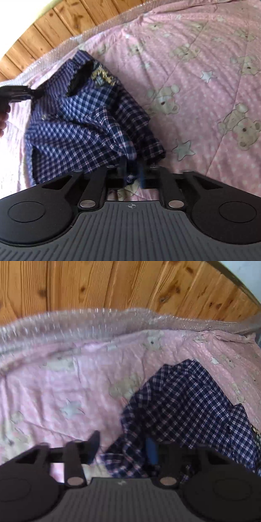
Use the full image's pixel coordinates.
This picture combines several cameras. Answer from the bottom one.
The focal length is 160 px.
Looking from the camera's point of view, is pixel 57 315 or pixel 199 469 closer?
pixel 199 469

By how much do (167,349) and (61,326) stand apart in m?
0.203

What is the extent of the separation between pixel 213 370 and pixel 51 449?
1.132 feet

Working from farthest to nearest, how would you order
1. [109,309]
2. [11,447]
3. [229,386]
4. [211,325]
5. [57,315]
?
[211,325]
[229,386]
[109,309]
[57,315]
[11,447]

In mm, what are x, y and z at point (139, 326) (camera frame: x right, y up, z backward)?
(18, 121, -275)

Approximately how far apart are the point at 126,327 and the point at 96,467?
22.0 centimetres

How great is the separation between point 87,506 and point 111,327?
0.791ft

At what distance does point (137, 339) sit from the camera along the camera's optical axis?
277mm

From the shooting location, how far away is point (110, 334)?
247 mm

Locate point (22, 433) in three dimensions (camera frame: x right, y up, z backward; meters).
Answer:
(-0.120, -0.046, -0.140)

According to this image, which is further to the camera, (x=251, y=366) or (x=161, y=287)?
(x=251, y=366)

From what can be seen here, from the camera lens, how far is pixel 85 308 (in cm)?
21.2

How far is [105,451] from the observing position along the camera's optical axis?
0.514ft

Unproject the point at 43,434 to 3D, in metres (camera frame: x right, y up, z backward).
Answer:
(-0.094, -0.046, -0.149)

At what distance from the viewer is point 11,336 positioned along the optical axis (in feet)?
0.447

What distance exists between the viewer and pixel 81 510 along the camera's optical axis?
4.0 centimetres

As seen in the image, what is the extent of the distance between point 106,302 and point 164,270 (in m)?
0.124

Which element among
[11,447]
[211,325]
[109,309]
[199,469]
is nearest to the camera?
[199,469]

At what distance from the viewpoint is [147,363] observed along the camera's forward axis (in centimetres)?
26.0

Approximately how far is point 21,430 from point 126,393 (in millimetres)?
142

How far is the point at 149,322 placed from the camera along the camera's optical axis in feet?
0.930

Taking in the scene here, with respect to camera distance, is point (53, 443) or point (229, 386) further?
point (229, 386)

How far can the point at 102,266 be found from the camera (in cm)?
16.7
